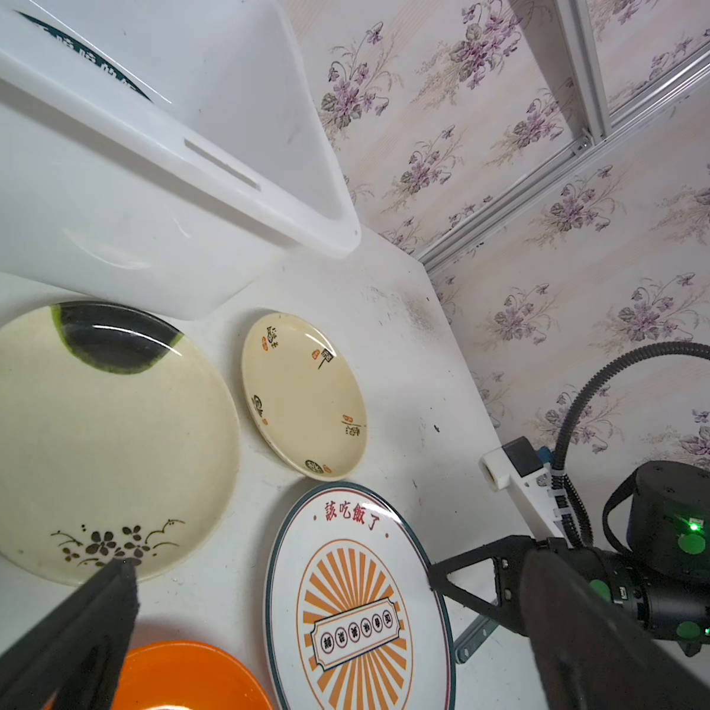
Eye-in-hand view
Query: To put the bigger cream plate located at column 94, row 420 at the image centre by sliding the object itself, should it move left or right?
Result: right
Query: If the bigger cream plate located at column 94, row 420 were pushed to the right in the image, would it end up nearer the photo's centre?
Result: yes
